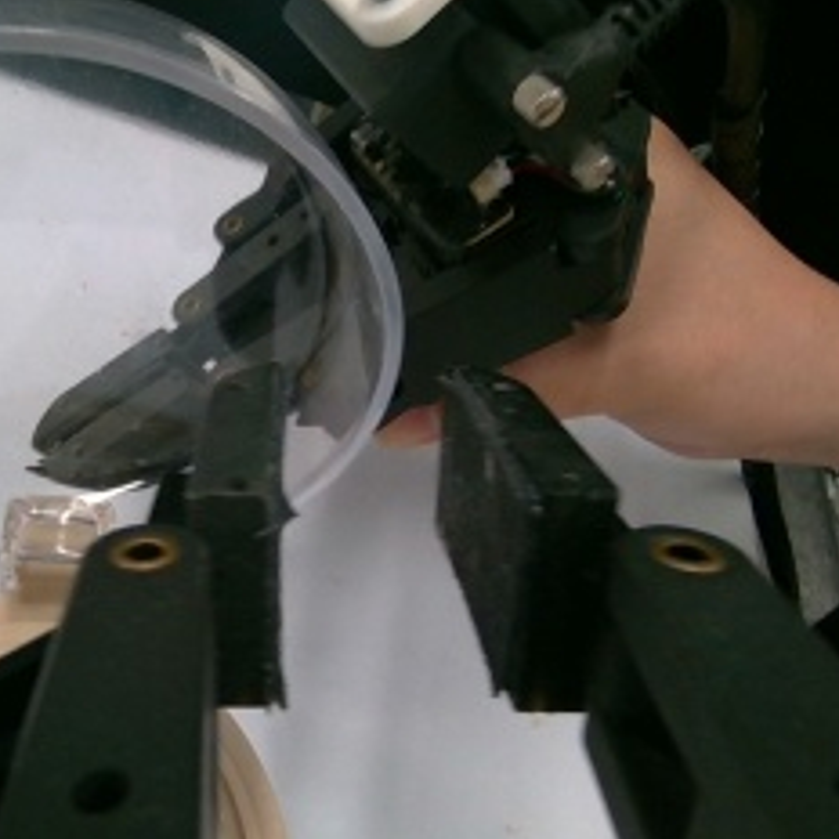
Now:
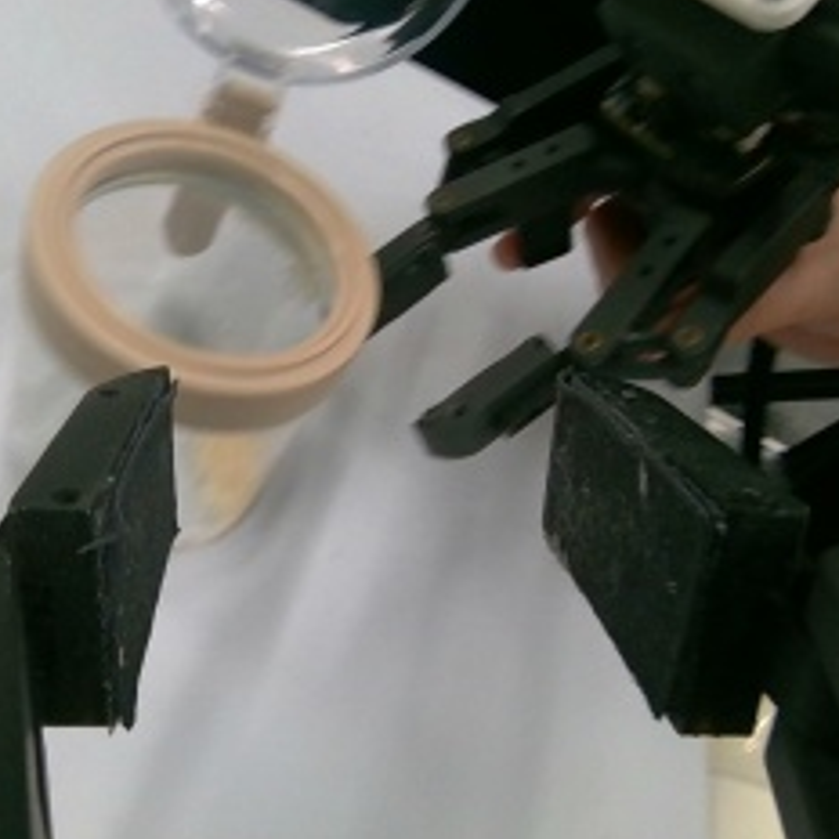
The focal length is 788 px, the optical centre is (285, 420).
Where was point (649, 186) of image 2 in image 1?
moved
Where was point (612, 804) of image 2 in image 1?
out of view
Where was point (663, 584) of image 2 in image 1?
on the gripper
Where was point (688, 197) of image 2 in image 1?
moved
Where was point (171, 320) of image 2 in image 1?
hidden
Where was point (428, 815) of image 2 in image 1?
out of view
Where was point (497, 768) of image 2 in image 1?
out of view
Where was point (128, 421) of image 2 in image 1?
on the gripper
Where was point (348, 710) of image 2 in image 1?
out of view
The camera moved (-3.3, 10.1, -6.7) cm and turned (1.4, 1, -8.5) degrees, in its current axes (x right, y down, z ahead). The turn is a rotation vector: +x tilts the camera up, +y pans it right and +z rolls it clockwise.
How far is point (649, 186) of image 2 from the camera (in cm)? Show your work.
Same point in image 1: it moved, so can't triangulate
Estimated depth ≈ 20.9 cm
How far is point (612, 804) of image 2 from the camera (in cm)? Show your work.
Same point in image 1: out of view, so can't triangulate
Estimated depth ≈ 24.0 cm
